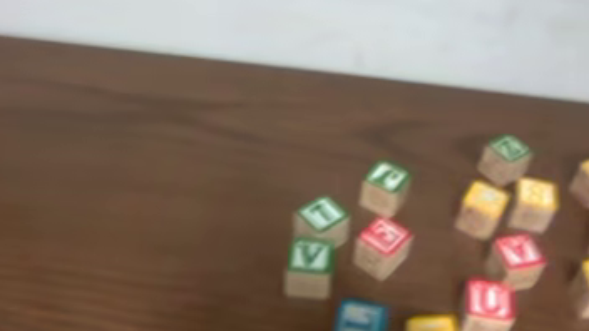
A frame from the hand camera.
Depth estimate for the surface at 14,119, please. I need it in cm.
Roughly 53.7 cm.
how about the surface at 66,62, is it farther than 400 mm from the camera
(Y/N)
Y.
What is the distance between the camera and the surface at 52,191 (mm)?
Around 466 mm.
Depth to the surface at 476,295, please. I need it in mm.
Approximately 355 mm.
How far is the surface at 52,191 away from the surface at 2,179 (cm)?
4.7 cm
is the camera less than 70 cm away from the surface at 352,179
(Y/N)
Y.
